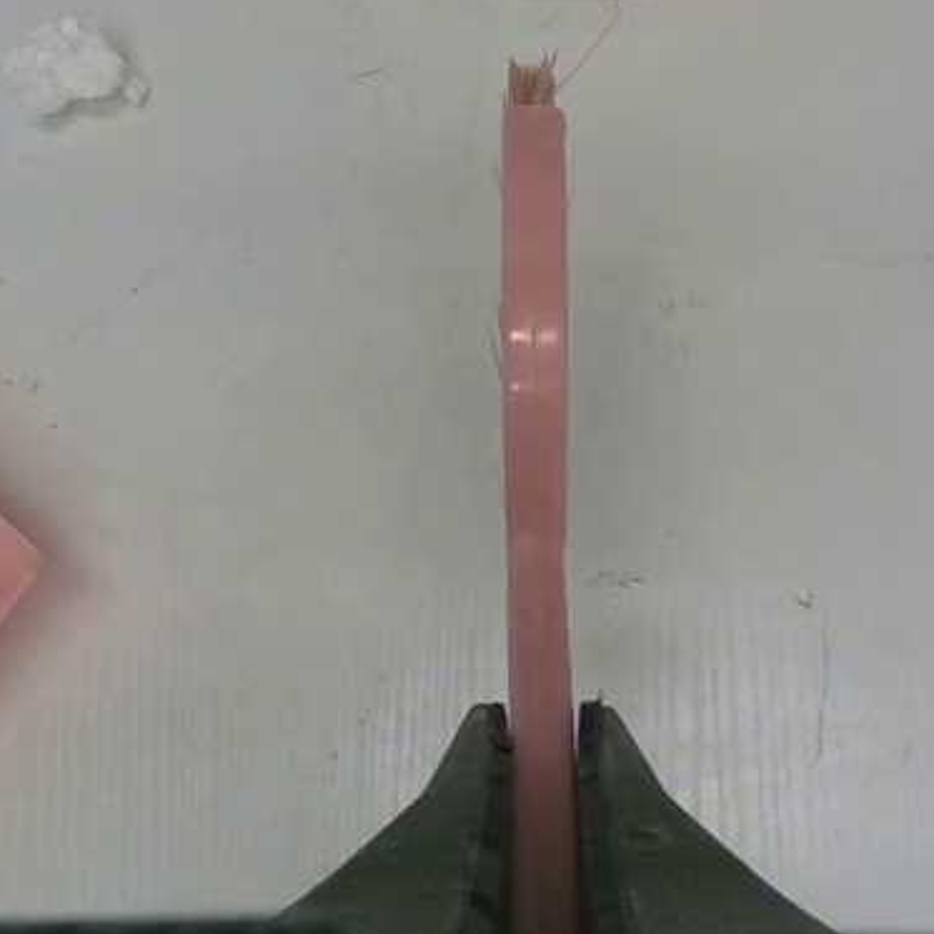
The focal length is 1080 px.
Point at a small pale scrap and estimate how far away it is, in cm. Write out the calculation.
Location: (68, 68)
Edges: (9, 75), (121, 58)
Apparent span = √((121 - 9)² + (75 - 58)²) = 113 px
Real span ≈ 4.0 cm
Distance = focal length · real span / apparent span = 1080 · 4.0 / 113 = 38.2 cm
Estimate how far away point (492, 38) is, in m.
0.374
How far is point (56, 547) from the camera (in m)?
0.355
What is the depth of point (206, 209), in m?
0.369
